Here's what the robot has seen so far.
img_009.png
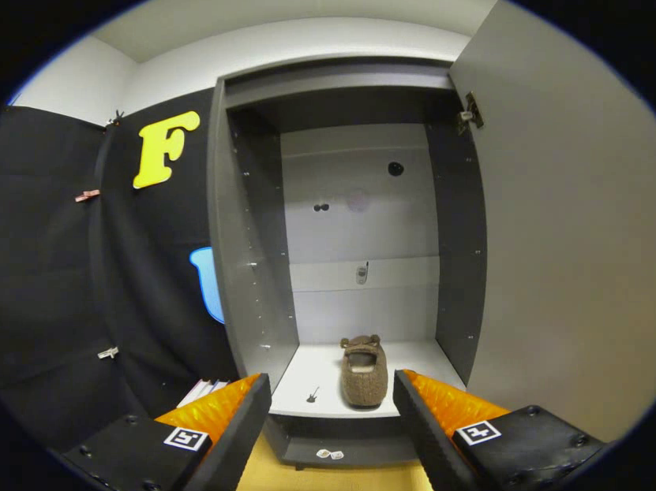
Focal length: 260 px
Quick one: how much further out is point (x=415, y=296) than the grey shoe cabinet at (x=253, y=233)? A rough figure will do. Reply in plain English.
The extra depth of point (x=415, y=296) over the grey shoe cabinet at (x=253, y=233) is 0.16 meters.

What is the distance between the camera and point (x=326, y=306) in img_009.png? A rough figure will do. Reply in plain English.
Point (x=326, y=306) in img_009.png sits 0.57 meters from the camera.

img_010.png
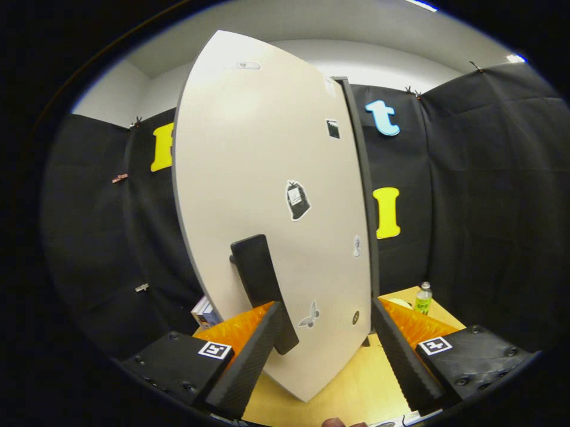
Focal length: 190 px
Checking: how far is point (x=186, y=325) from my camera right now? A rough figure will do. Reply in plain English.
From where the picture was taken, point (x=186, y=325) is about 0.88 meters away.

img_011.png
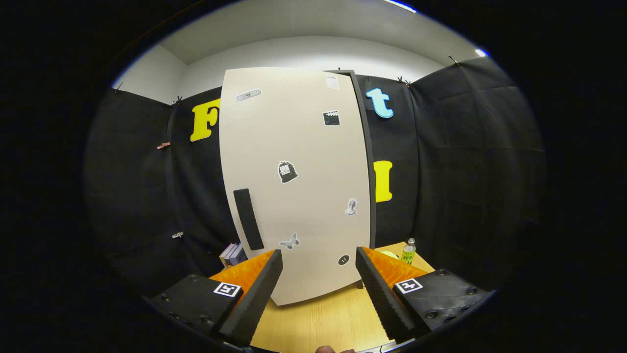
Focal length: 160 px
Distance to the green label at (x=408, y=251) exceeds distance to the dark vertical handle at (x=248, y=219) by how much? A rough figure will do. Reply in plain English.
Subtracting the depth of the dark vertical handle at (x=248, y=219) from that of the green label at (x=408, y=251) gives 0.30 meters.

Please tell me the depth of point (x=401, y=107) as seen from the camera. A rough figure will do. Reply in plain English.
In this image, the depth of point (x=401, y=107) is roughly 0.93 meters.

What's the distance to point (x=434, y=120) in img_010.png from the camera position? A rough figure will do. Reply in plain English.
Relative to the camera, point (x=434, y=120) in img_010.png sits at a depth of 0.76 meters.

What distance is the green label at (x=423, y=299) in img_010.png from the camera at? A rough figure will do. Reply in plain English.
Relative to the camera, the green label at (x=423, y=299) in img_010.png sits at a depth of 0.49 meters.

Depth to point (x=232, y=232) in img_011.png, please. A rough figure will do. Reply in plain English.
Measured from the camera, point (x=232, y=232) in img_011.png is 0.85 meters away.

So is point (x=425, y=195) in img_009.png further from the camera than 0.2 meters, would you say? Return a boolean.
True

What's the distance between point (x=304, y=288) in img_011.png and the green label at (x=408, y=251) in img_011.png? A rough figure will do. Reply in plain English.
The straight-line distance between point (x=304, y=288) in img_011.png and the green label at (x=408, y=251) in img_011.png is 0.50 meters.

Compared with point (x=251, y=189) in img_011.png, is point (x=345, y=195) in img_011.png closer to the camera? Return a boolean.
False

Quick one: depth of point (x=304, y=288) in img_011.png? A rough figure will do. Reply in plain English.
The estimated depth of point (x=304, y=288) in img_011.png from the camera is 0.34 meters.

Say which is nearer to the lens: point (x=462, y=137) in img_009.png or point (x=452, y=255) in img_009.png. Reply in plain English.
Checking point (x=462, y=137) in img_009.png against point (x=452, y=255) in img_009.png, the one with less depth is point (x=462, y=137) in img_009.png.

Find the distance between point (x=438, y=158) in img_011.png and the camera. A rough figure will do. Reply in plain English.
The range from the camera to point (x=438, y=158) in img_011.png is 0.82 meters.

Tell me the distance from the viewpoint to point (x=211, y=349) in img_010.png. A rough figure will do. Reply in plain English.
Point (x=211, y=349) in img_010.png lies at roughly 0.07 meters from the camera.

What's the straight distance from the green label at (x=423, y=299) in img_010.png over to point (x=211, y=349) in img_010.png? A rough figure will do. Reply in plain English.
The distance separating the green label at (x=423, y=299) in img_010.png and point (x=211, y=349) in img_010.png is roughly 0.72 meters.

